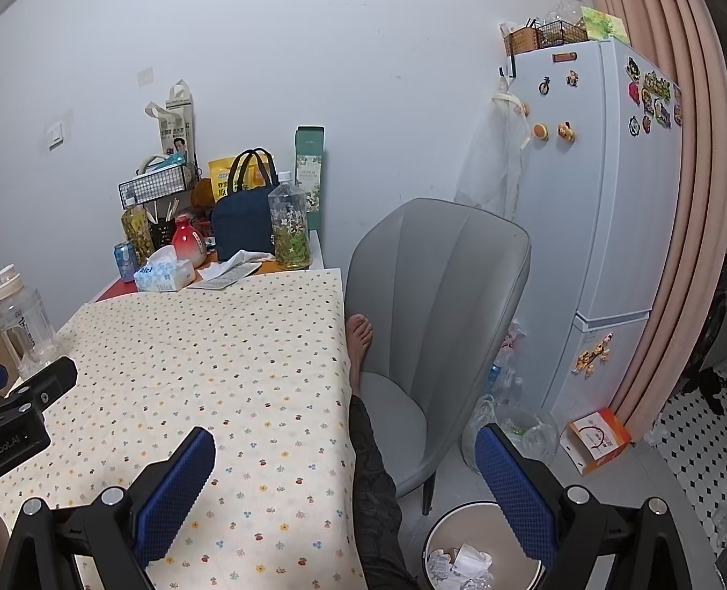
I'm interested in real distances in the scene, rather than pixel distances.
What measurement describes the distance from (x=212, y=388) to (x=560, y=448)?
4.283 ft

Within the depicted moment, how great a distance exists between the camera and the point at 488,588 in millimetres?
497

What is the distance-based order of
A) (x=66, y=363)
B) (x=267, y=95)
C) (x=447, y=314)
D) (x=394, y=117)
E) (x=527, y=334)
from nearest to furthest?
(x=66, y=363), (x=447, y=314), (x=267, y=95), (x=394, y=117), (x=527, y=334)

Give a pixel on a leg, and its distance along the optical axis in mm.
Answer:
[376,475], 490 mm

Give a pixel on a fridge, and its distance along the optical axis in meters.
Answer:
(607, 207), 0.697 meters

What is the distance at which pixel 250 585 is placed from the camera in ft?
0.584

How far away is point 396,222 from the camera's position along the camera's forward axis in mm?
803

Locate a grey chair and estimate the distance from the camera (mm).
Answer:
(435, 309), 720 mm

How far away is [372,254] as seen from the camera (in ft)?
2.688

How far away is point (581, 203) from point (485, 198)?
0.404m

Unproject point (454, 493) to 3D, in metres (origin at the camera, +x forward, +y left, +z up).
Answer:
(0.940, -0.320, -0.659)

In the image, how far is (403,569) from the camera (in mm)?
307

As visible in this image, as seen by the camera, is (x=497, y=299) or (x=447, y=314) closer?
(x=497, y=299)

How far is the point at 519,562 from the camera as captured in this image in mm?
458

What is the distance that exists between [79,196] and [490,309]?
4.819ft

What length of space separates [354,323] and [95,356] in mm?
585

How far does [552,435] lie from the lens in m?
0.829

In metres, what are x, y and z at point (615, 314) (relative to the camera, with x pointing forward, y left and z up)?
(0.849, -0.831, -0.034)

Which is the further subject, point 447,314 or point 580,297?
point 580,297

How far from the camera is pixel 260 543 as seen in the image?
217 millimetres

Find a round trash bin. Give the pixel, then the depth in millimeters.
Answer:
[483, 561], 553 millimeters
